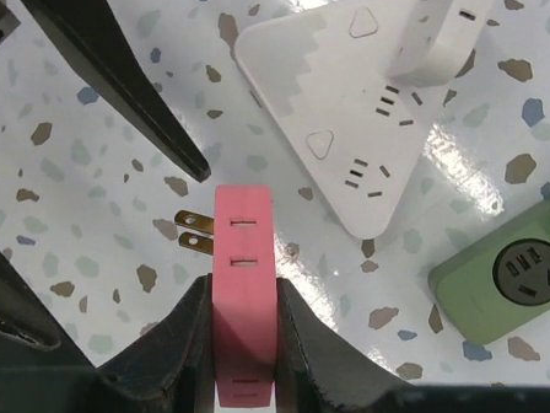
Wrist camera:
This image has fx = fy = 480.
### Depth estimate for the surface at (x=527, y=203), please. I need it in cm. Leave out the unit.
28.8

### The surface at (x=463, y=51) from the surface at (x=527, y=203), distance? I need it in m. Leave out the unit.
0.125

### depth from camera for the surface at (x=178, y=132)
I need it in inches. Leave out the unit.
6.0

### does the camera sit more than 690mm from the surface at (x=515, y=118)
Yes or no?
no

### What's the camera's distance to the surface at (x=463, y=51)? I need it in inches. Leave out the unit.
8.1

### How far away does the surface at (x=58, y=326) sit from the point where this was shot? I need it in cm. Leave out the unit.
35.0

